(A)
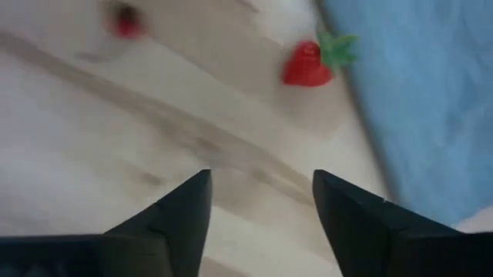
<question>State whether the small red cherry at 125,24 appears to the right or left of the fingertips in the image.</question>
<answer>left</answer>
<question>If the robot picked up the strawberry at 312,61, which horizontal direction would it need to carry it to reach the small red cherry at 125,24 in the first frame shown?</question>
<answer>left</answer>
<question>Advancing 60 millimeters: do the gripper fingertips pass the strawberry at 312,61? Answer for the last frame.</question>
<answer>no</answer>
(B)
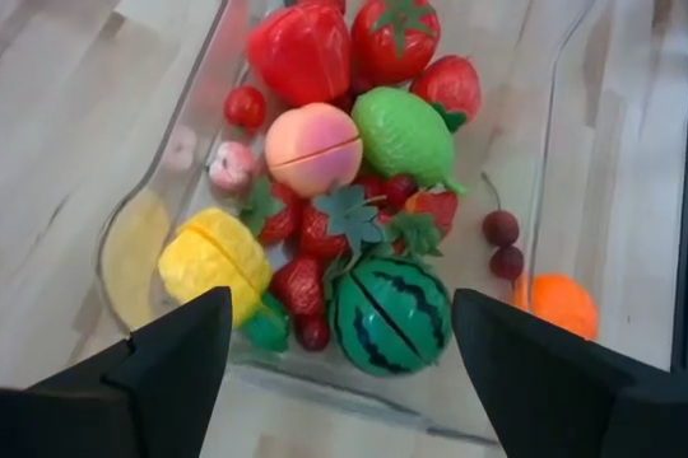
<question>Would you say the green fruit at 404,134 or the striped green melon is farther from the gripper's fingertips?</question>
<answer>the green fruit</answer>
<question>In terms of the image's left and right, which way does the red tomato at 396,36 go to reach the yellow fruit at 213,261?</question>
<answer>left</answer>
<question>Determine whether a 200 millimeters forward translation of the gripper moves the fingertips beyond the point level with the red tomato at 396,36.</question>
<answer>yes</answer>
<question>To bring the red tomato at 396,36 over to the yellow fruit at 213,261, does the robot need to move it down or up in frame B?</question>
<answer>down</answer>
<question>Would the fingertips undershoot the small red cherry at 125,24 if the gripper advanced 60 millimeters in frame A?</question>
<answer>yes</answer>
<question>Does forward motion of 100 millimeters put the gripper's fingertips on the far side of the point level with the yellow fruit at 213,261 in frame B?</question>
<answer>yes</answer>
